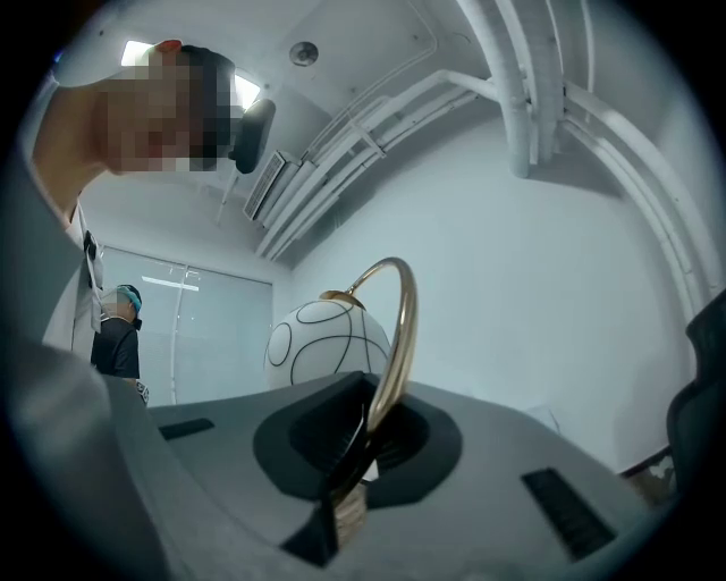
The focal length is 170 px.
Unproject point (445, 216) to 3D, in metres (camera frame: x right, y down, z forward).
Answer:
(0.594, -0.525, 1.148)

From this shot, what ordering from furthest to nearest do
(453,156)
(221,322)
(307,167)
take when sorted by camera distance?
(221,322)
(307,167)
(453,156)

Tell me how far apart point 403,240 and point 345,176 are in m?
0.90

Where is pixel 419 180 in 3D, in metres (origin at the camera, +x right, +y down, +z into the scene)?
(0.488, -0.958, 1.364)

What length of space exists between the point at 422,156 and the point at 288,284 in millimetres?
2452

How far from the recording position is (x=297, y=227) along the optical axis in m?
2.05

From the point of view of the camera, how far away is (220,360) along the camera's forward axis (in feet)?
5.17

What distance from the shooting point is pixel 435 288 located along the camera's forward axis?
1104 mm

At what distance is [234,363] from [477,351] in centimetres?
242.2

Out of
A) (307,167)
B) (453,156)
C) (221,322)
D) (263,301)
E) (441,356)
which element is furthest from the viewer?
(263,301)

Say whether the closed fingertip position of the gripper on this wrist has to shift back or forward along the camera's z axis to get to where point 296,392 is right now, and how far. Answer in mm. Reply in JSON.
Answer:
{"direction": "back", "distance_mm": 35}

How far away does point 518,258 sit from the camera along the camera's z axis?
0.78 m

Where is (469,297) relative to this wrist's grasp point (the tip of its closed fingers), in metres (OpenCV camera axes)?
(0.638, 0.012, 0.840)

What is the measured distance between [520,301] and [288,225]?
2412 mm

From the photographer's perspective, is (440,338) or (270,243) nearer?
(440,338)

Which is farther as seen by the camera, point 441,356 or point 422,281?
point 422,281

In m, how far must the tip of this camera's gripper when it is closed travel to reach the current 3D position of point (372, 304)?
1.34

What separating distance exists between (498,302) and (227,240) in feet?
10.21

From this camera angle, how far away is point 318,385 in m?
0.08

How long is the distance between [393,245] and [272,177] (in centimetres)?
143.7

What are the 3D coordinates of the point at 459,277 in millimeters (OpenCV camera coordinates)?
(604, -62, 1008)

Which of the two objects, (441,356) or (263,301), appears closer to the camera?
(441,356)

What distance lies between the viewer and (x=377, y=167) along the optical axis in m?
1.80

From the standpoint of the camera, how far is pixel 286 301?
2.42 metres

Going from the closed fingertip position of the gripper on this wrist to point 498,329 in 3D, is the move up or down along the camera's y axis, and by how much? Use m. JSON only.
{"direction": "down", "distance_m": 0.183}

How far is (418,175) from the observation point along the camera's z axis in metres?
1.39

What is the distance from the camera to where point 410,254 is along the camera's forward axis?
50.85 inches
